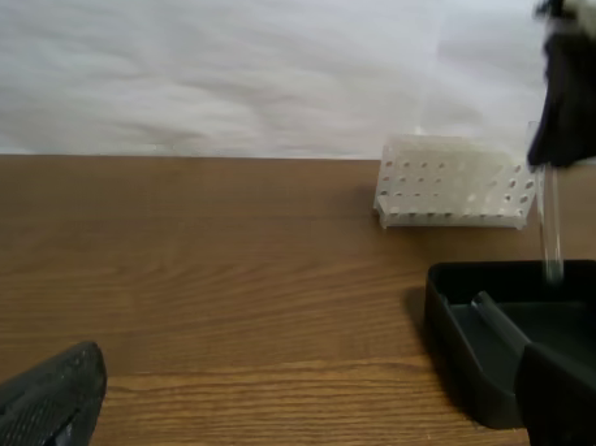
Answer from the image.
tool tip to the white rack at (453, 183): 42.6 cm
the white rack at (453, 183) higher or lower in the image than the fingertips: higher
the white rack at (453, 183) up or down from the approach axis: down
